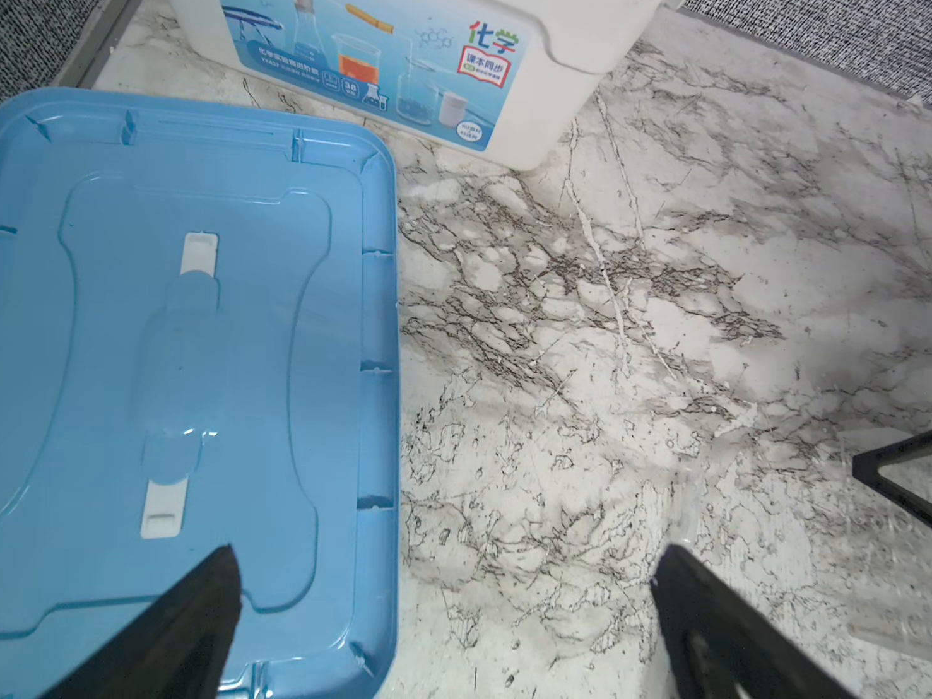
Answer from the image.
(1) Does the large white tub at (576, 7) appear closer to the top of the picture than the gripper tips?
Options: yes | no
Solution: yes
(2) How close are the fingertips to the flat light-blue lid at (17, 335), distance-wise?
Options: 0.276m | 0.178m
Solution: 0.276m
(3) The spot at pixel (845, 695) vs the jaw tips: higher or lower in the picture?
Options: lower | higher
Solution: lower
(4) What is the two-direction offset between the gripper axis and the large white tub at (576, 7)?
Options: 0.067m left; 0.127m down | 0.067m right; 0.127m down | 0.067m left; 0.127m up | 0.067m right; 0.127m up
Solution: 0.067m right; 0.127m up
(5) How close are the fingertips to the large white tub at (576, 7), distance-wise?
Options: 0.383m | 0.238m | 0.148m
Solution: 0.238m
